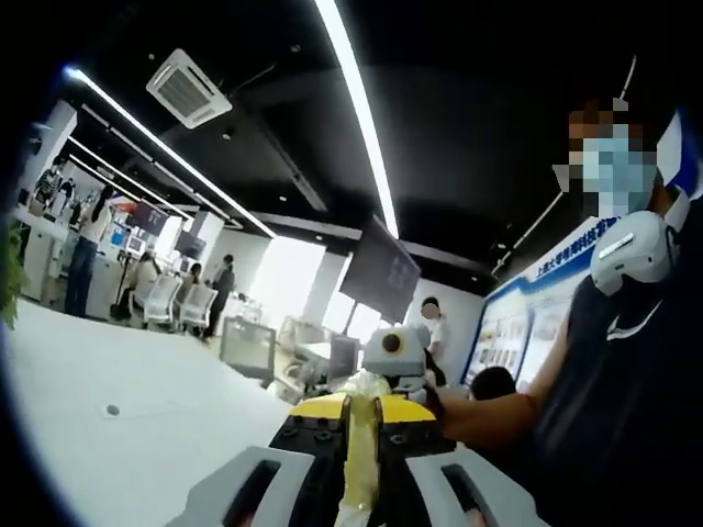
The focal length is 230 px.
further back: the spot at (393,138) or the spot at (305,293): The spot at (305,293).
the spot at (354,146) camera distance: 228 centimeters.
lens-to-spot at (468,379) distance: 344 centimeters.
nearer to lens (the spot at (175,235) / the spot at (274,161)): The spot at (274,161).
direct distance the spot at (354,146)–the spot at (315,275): 329 centimeters.
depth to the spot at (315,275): 514 centimeters.
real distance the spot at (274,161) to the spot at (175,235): 394 centimeters.
